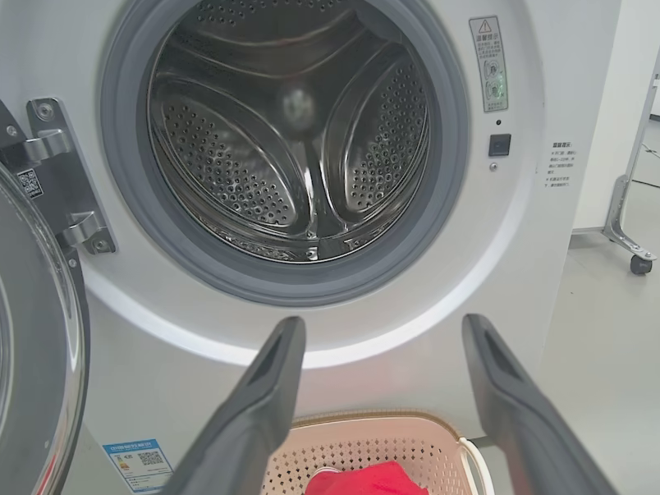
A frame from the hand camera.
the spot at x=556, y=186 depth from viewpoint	36 cm
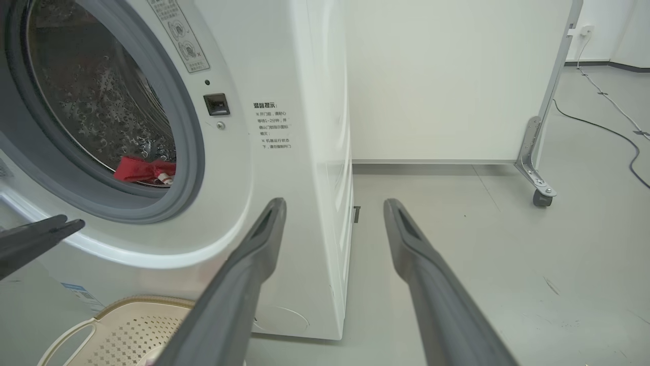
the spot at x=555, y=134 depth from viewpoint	104 cm
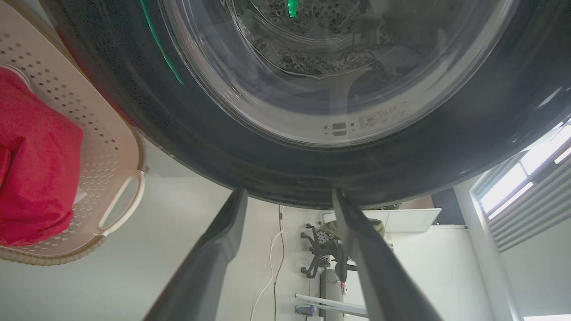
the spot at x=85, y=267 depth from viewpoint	36 cm
